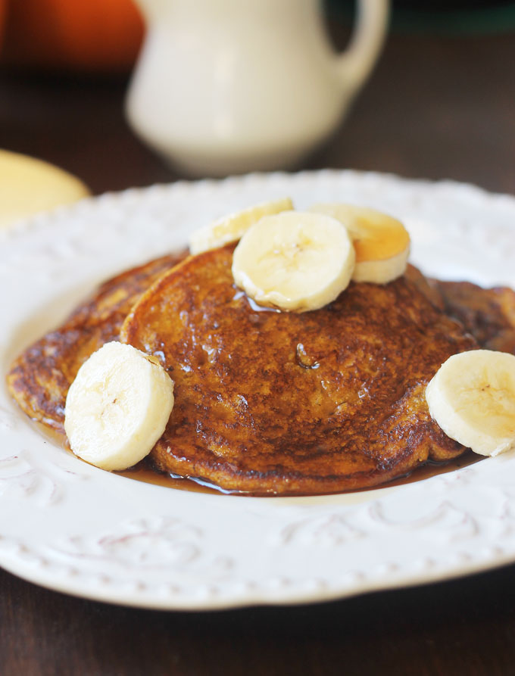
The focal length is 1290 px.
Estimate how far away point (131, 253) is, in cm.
43.1
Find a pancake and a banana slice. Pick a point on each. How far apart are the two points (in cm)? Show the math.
Pancake: at (293, 383), depth ≈ 33.0 cm
Banana slice: at (117, 407), depth ≈ 31.6 cm
Difference in the image plane ≈ 4.4 cm
Depth difference = 33.0 - 31.6 = 1.4 cm
Distance = √(difference in the image plane² + depth difference²) = √(4.4² + 1.4²) = 4.6 cm
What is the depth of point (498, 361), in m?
0.321
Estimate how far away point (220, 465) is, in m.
0.315
